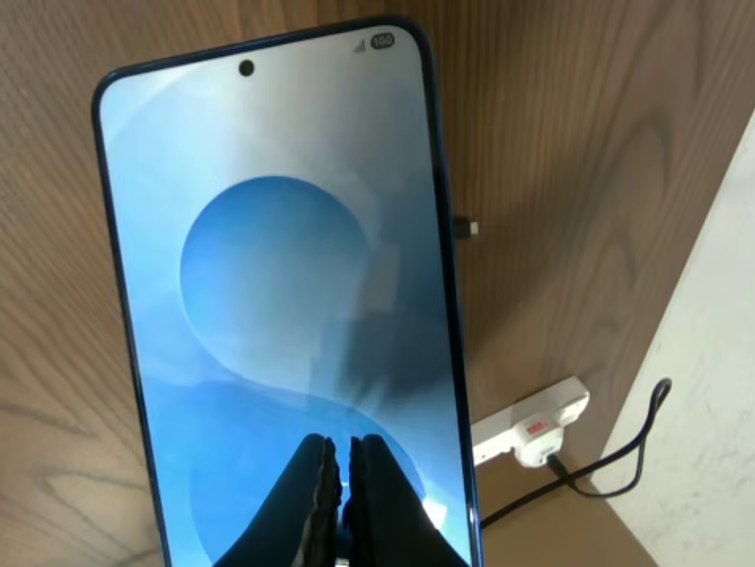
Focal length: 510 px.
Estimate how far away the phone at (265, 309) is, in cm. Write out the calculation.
Actual span ~ 7.2 cm
Endpoints: (126, 326), (454, 288)
Apparent span = sqrt((454 - 126)**2 + (326 - 288)**2) = 330 px
Depth = focal length * actual span / apparent span = 510 * 7.2 / 330 = 11.1 cm
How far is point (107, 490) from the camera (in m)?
0.396
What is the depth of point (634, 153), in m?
0.358
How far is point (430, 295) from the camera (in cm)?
10.2
